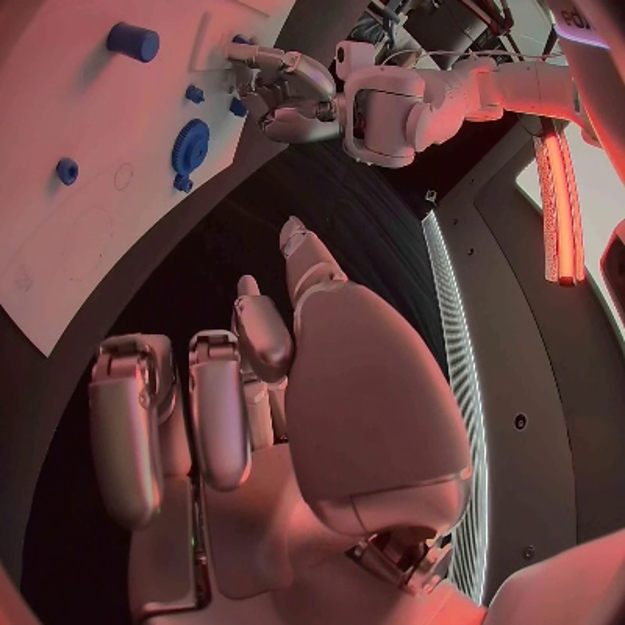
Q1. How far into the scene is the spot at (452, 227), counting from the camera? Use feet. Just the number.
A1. 6.9

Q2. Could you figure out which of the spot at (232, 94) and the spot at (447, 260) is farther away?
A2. spot at (447, 260)

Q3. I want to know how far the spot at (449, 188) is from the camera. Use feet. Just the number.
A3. 7.8

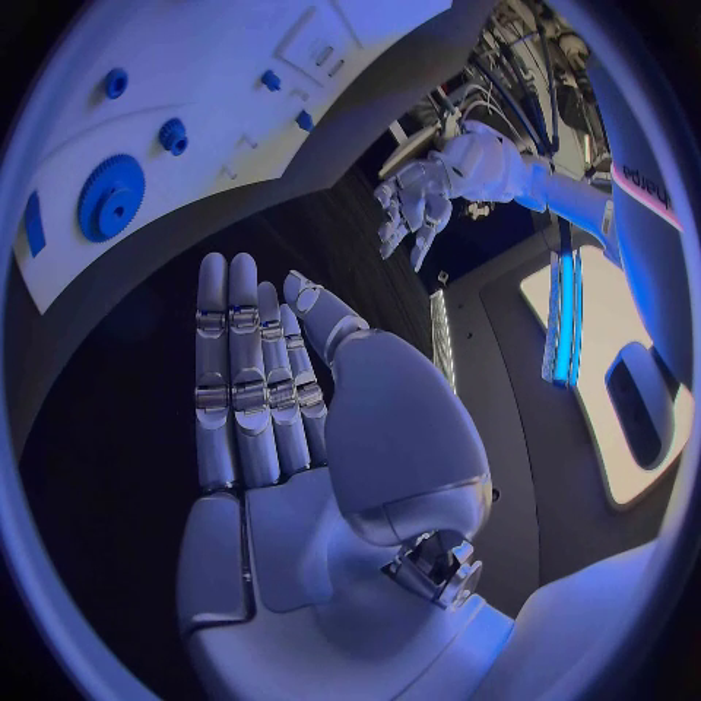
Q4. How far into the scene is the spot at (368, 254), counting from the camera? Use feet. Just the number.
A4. 4.7

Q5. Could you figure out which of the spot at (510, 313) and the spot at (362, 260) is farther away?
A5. spot at (510, 313)

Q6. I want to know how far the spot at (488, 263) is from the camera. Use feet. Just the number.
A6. 7.7

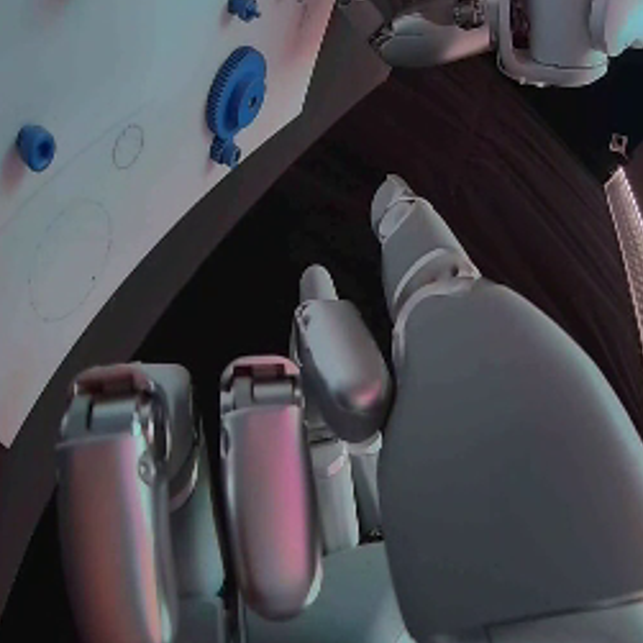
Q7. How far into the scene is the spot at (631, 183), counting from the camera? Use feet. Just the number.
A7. 6.0

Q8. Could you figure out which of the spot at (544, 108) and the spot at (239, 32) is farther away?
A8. spot at (544, 108)

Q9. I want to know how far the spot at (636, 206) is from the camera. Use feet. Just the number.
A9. 5.6

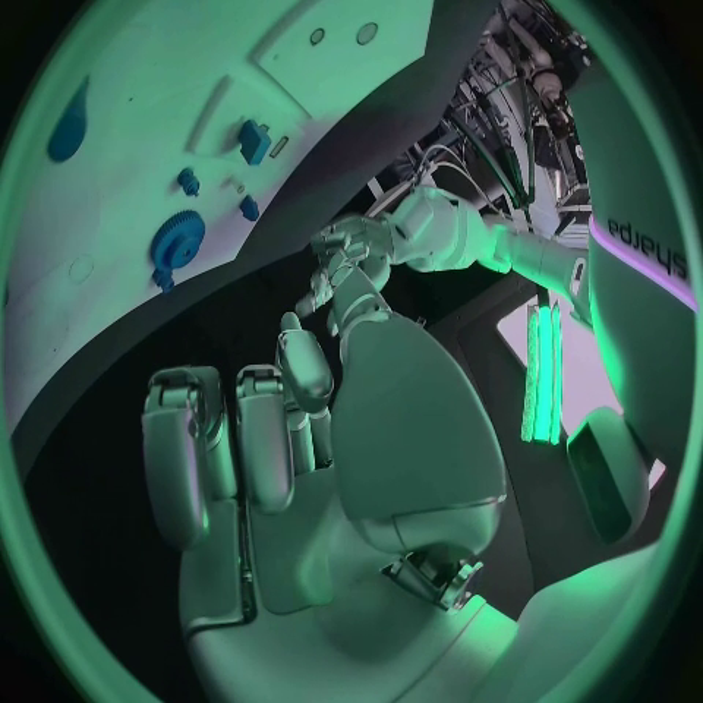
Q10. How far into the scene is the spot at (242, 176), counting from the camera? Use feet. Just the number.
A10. 0.5

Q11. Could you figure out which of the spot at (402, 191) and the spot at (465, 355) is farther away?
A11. spot at (465, 355)

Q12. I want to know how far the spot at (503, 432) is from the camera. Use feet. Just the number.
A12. 4.1

